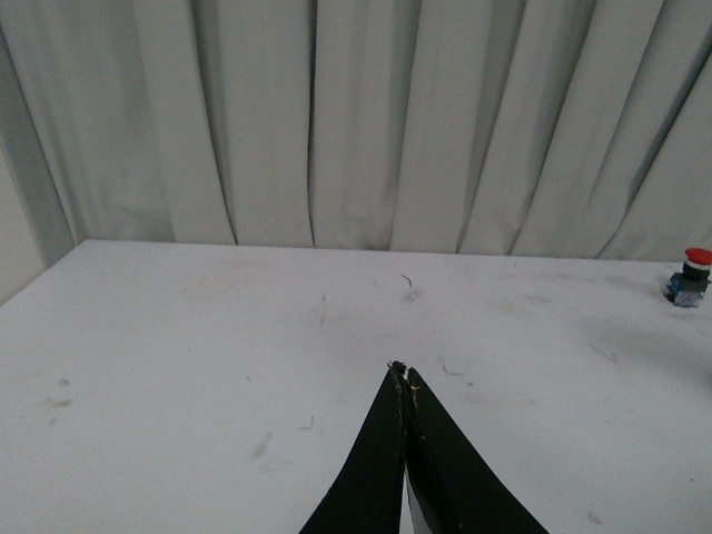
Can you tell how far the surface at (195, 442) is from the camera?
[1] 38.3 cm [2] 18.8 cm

1

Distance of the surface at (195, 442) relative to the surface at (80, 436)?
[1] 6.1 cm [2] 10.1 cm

2

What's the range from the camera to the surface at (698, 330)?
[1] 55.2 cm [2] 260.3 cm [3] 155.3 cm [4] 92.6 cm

1

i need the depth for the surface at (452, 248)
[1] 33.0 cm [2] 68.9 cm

2

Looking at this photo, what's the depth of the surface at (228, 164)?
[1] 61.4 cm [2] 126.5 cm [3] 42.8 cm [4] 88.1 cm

1

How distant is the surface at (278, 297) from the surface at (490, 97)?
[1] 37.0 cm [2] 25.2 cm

1

